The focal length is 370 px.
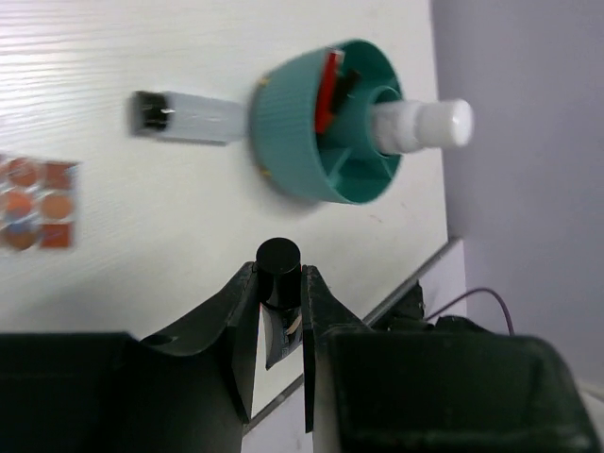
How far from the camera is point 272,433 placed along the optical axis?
0.428m

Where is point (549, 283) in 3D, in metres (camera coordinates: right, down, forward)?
(0.473, 0.099, 0.680)

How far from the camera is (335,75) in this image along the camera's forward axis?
0.294m

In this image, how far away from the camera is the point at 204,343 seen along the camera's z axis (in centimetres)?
7.1

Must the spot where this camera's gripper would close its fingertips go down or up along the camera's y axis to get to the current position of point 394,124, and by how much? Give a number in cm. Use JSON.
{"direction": "up", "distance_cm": 10.2}

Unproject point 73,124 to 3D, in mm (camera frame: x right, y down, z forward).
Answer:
(-159, -76, 263)

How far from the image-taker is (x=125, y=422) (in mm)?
30

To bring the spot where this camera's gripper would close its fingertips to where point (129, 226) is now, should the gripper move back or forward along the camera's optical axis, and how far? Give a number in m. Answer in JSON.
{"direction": "forward", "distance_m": 0.149}

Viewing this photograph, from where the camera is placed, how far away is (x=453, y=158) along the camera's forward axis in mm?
702

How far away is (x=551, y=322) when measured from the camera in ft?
2.323

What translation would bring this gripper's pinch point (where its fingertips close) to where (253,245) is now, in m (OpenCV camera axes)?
(-0.038, 0.000, 0.240)

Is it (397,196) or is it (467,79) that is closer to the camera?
(397,196)

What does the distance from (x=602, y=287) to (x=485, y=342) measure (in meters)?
0.782

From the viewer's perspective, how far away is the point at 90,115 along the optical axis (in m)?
0.270

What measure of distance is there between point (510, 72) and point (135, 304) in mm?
636

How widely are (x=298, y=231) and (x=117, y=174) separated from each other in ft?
0.689

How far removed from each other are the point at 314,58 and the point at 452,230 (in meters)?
0.579

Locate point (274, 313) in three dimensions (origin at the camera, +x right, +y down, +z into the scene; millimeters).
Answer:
(-8, 32, 142)

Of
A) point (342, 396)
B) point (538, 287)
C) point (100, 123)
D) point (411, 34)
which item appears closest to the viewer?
point (342, 396)

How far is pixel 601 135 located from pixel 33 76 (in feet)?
2.290

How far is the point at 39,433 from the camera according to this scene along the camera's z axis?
2.9 cm

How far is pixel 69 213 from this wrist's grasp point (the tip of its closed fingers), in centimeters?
19.6

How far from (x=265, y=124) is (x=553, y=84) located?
490 mm

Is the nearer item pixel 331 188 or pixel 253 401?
pixel 253 401

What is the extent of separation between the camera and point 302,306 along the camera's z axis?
9.7 cm

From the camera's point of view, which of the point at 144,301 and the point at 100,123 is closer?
the point at 100,123

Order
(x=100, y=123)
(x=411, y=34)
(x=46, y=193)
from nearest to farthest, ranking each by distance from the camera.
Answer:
1. (x=46, y=193)
2. (x=100, y=123)
3. (x=411, y=34)
